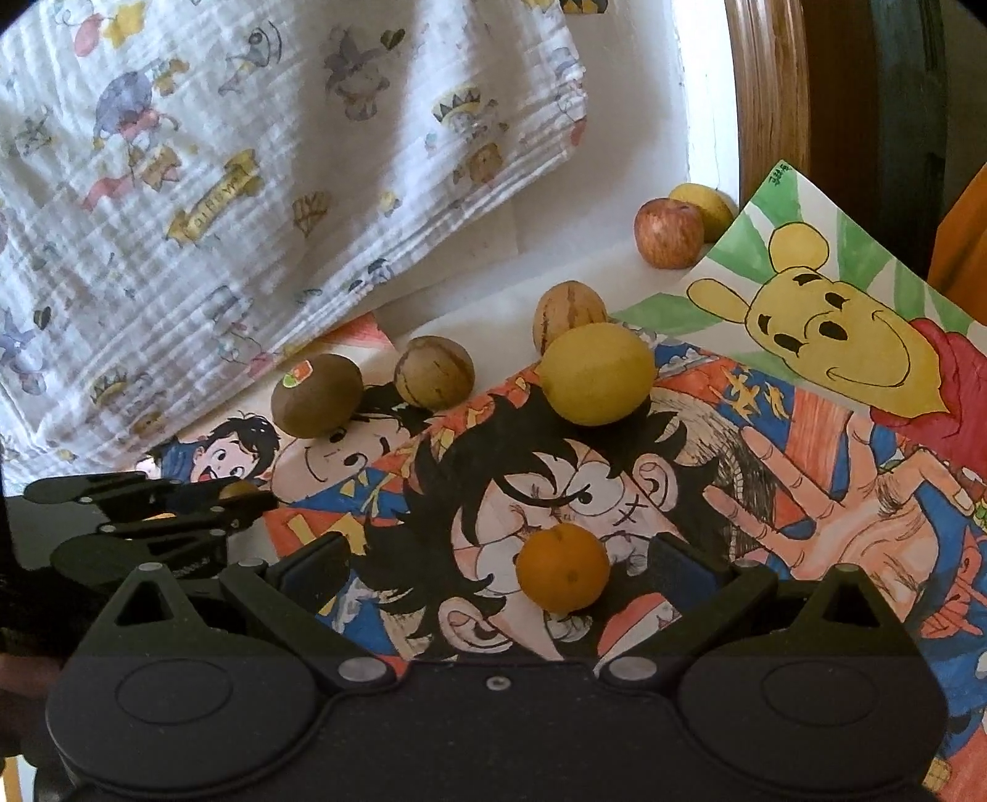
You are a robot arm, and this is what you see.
[request] What's the actual width across the orange in inches?
[reply] 1.5 inches.
[request] What's the range from the camera to the orange in inches?
[reply] 6.8 inches.
[request] depth of the bear drawing
Use inches.
[reply] 11.0 inches.
